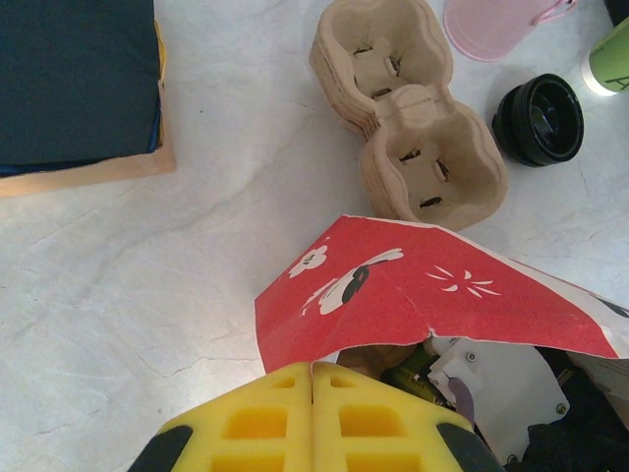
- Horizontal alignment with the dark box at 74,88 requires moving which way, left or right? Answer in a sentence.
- To center on the dark box at 74,88, the arm must translate left.
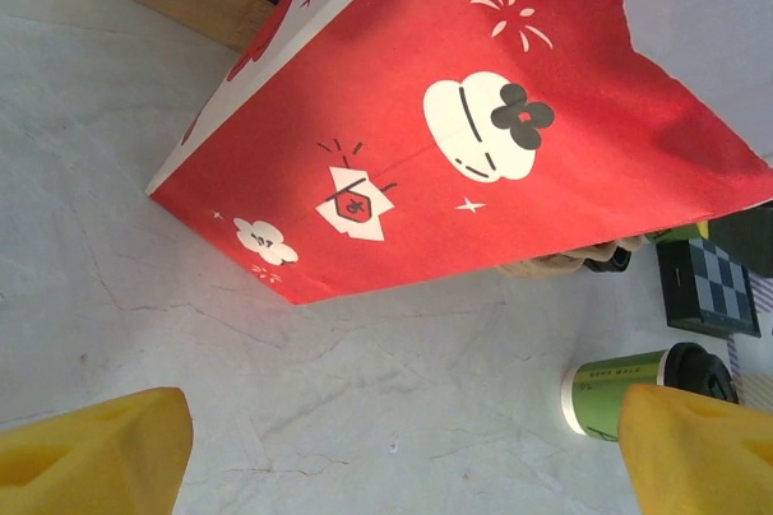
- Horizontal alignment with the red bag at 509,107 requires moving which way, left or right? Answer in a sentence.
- To center on the red bag at 509,107, the arm must translate right.
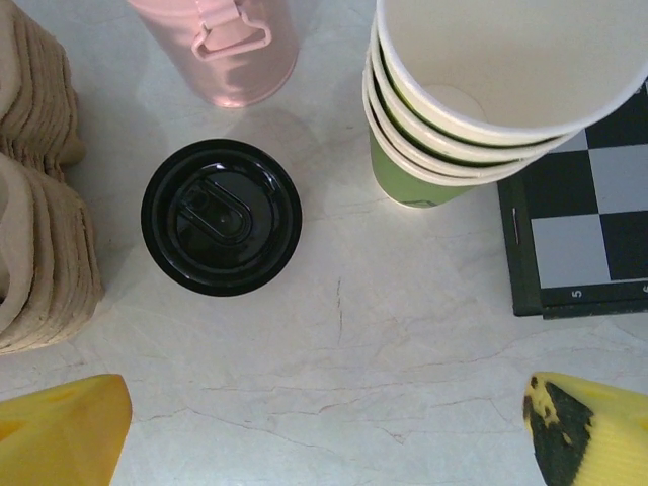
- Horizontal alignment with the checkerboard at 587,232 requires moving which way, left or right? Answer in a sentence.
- To center on the checkerboard at 587,232, the arm must translate right.
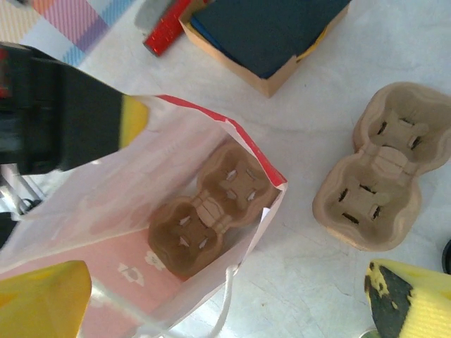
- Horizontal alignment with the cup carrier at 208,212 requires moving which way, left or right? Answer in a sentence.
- To center on the cup carrier at 208,212, the arm must translate left.
